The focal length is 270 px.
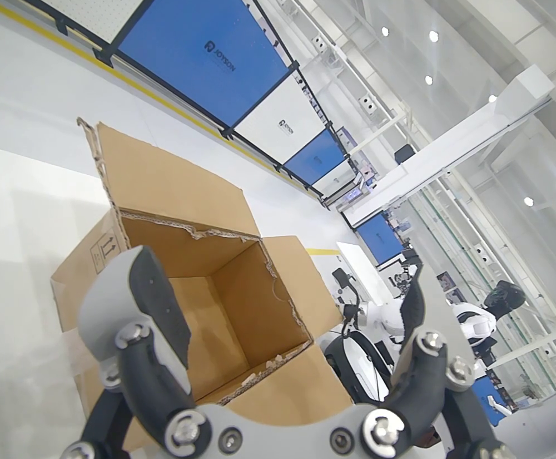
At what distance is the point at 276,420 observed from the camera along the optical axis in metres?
0.28

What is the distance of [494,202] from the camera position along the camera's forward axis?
6.38 meters

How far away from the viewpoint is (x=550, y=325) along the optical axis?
5631 millimetres

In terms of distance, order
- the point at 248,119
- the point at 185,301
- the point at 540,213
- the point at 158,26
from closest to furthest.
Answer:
1. the point at 185,301
2. the point at 158,26
3. the point at 248,119
4. the point at 540,213

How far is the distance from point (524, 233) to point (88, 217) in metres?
8.49

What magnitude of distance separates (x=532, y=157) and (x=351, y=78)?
186.34 inches

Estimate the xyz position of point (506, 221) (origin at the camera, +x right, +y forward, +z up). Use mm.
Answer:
(5671, 6249, 232)

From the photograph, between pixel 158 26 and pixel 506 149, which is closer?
pixel 158 26

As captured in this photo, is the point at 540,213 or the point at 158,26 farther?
the point at 540,213

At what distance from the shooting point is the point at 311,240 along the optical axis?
3739 mm

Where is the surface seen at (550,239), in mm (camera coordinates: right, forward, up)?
(6549, 5796, -200)

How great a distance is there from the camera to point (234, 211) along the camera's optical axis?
0.51 m

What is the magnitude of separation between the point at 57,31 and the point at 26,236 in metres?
2.29

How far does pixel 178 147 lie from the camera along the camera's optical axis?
2.28 m

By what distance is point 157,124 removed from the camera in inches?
86.46

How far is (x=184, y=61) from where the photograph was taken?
7.843ft

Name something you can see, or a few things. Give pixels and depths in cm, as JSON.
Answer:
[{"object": "box", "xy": [214, 294], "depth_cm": 56.8}]

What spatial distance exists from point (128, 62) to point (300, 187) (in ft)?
11.34
